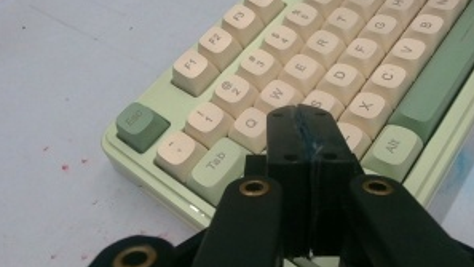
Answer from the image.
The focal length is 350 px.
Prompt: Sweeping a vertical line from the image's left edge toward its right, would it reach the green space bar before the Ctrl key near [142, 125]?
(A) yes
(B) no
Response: B

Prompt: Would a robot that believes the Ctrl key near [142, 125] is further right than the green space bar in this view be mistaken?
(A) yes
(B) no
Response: A

